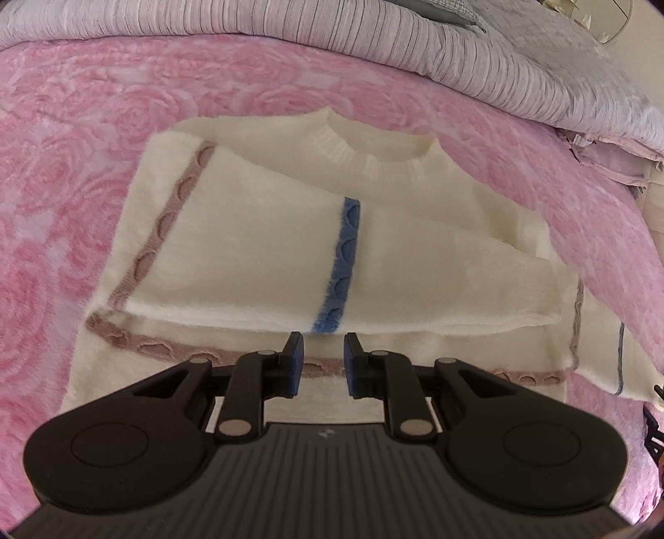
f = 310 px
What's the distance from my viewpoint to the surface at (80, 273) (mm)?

176 millimeters

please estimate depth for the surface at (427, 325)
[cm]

21.5 centimeters

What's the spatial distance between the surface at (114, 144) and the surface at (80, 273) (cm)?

13.7 centimeters

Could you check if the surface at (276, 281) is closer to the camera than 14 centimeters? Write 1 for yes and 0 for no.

0

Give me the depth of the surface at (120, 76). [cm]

26.8 centimeters

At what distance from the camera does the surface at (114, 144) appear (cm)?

22.8 centimeters

